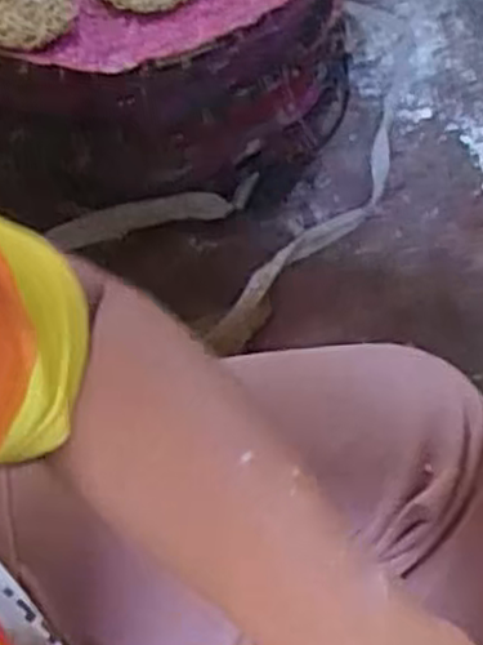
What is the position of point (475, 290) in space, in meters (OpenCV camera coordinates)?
(0.179, -0.024, 0.768)

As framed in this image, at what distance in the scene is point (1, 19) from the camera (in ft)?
2.058

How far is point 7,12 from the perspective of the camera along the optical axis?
63.2 centimetres

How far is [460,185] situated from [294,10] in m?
0.217

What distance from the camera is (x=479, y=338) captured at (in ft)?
2.439

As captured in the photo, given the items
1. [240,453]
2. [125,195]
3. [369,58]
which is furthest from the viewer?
[369,58]

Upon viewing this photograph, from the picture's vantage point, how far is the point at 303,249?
774 millimetres

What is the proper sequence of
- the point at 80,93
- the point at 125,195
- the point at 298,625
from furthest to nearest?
the point at 125,195 > the point at 80,93 > the point at 298,625

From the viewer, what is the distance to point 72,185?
0.732 meters

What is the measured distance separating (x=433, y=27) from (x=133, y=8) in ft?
1.112

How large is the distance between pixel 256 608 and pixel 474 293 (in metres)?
0.493

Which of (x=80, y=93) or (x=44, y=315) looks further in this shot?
(x=80, y=93)

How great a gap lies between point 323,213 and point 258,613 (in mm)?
515

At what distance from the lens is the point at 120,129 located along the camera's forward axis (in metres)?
0.685

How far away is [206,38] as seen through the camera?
638 millimetres

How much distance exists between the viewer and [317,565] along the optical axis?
1.063ft

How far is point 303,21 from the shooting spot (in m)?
0.713

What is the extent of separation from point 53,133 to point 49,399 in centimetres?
37.4

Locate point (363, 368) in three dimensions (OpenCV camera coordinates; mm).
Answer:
(65, 24, 532)

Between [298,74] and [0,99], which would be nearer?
[0,99]

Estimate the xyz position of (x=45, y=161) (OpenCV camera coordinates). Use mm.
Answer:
(-139, -114, 713)

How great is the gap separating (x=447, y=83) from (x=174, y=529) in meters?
0.620

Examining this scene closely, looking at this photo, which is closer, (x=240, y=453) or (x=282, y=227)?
(x=240, y=453)
